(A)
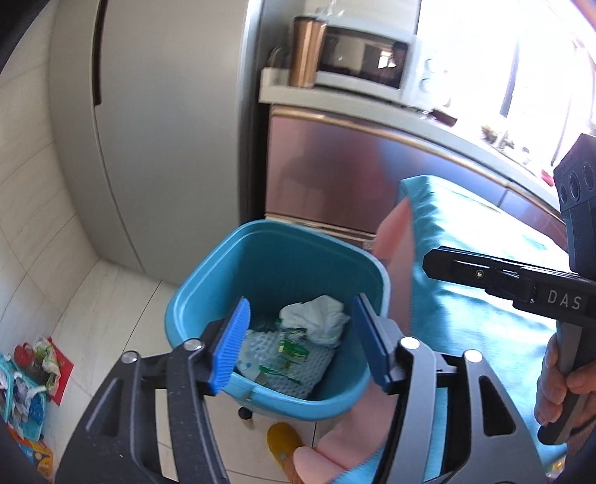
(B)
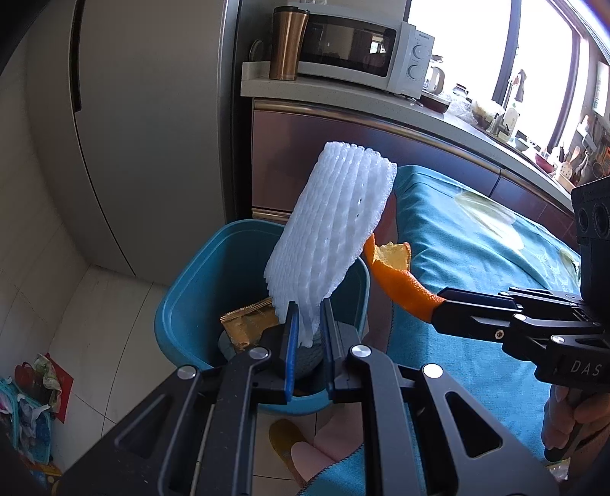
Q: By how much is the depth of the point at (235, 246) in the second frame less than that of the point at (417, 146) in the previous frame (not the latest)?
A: 18.1 centimeters
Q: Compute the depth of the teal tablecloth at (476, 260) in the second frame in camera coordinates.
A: 22.4 centimeters
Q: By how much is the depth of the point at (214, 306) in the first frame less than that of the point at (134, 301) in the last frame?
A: 57.6 centimeters
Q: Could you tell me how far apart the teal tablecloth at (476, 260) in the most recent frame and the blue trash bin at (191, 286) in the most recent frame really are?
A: 32.7 centimeters
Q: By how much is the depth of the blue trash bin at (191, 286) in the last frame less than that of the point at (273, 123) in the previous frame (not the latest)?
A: 27.5 centimeters
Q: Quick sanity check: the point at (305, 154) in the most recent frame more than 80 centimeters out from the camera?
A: No
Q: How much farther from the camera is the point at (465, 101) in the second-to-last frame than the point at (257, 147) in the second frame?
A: 24.8 centimeters
